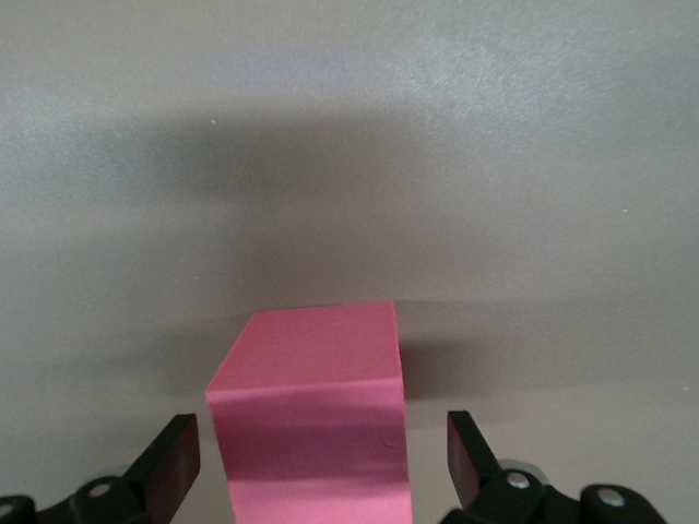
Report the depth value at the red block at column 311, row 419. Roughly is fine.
Close to 121 millimeters.

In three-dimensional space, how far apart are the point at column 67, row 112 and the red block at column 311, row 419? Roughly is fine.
Approximately 143 millimeters.

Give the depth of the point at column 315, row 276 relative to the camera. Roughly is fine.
It's about 173 millimeters away.

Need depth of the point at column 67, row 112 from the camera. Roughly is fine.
Its depth is about 156 millimeters.

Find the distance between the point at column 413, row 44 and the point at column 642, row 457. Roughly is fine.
Around 206 millimeters, point to point.

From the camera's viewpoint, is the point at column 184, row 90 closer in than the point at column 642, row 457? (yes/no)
yes

